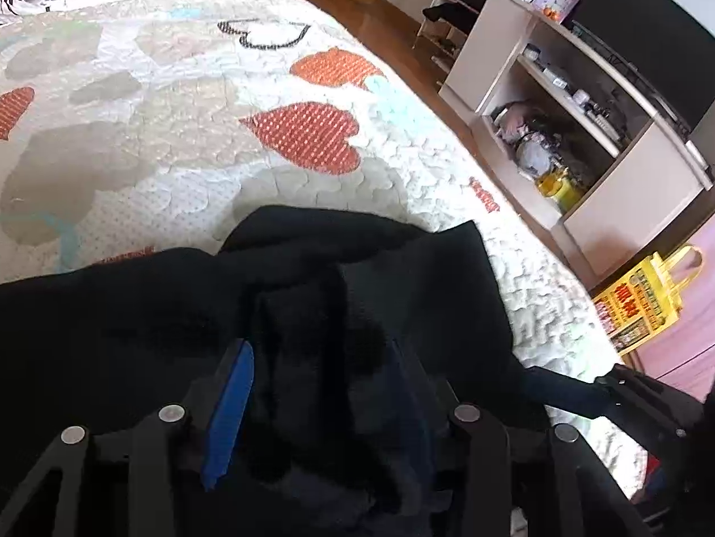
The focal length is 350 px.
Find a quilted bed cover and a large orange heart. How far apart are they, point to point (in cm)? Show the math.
Quilted bed cover: pixel (105, 130), depth: about 22.1 cm
Large orange heart: pixel (309, 133), depth: about 26.5 cm
Offset across the image: about 15.7 cm
Depth offset = 26.5 - 22.1 = 4.4 cm
Total distance = sqrt(offset across the image^2 + depth offset^2) = sqrt(15.7^2 + 4.4^2) = 16.3 cm
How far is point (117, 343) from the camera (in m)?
0.116
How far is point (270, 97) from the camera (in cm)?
28.0
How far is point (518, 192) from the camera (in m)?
1.246
